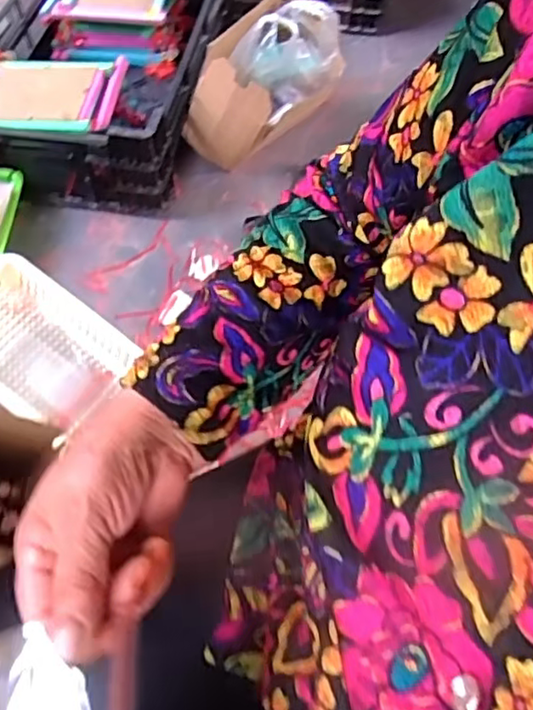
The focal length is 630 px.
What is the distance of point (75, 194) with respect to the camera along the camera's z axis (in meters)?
1.041

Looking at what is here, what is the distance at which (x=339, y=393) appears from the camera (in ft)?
0.926

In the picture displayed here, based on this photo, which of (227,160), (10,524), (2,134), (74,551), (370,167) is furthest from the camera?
(227,160)

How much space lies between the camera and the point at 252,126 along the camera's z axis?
95.7cm

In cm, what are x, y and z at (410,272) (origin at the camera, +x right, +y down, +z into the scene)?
(5.2, -3.2, 22.9)

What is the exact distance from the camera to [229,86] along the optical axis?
967 mm

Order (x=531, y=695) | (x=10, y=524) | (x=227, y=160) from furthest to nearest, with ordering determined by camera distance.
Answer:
1. (x=227, y=160)
2. (x=10, y=524)
3. (x=531, y=695)

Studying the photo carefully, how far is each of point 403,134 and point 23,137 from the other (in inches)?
32.96

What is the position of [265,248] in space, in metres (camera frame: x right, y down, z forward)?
(-0.001, -0.067, 0.378)

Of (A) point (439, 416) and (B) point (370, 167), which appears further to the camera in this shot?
(B) point (370, 167)

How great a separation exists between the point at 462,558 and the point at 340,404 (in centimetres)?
7.6

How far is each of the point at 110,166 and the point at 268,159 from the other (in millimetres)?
305

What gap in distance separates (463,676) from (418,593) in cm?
2.6

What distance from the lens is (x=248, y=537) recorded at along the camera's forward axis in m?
0.399

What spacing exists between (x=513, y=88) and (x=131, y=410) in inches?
9.15

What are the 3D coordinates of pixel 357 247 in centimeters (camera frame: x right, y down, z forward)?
(5.5, -6.8, 38.1)

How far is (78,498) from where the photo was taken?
0.304 m

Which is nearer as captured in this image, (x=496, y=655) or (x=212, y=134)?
(x=496, y=655)

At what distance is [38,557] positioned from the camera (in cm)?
31.0

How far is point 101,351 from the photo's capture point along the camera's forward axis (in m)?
0.725

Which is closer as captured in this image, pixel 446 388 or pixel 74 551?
pixel 446 388

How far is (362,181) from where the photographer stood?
0.337m

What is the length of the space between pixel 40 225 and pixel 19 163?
11.1 centimetres
